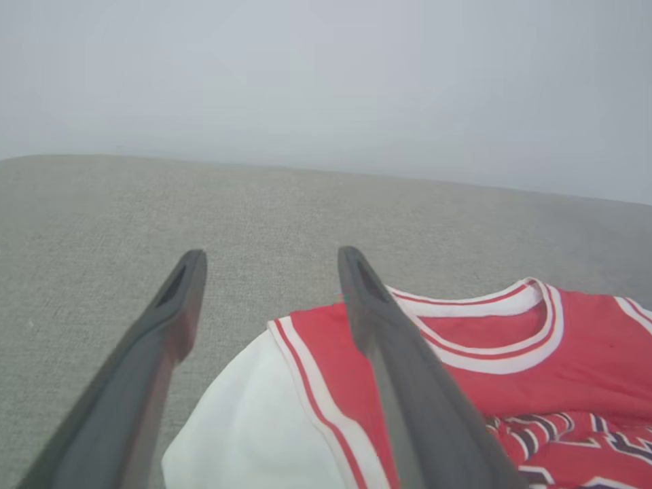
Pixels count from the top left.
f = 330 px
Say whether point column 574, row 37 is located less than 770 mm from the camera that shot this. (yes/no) yes
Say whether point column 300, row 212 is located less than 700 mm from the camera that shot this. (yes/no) yes
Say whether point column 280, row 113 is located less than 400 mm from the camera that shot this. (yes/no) no
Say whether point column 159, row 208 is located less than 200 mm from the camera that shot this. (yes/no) no
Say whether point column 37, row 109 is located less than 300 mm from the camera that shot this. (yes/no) no
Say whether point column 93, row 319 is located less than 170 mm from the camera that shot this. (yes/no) no
